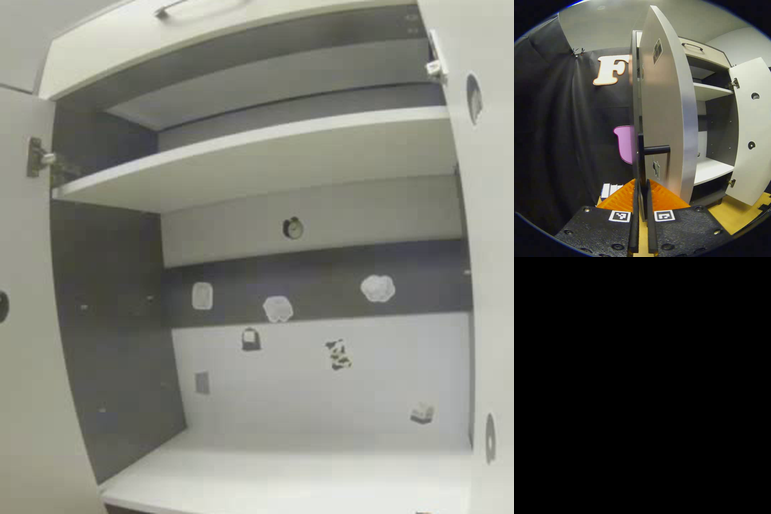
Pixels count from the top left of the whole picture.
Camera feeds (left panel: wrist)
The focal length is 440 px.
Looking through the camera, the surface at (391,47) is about 41.7 centimeters away.
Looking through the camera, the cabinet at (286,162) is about 45.5 centimeters away.
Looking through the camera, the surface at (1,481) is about 30.8 centimeters away.
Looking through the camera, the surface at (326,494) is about 39.4 centimeters away.
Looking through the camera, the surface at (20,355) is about 38.1 centimeters away.
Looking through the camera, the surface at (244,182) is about 53.2 centimeters away.
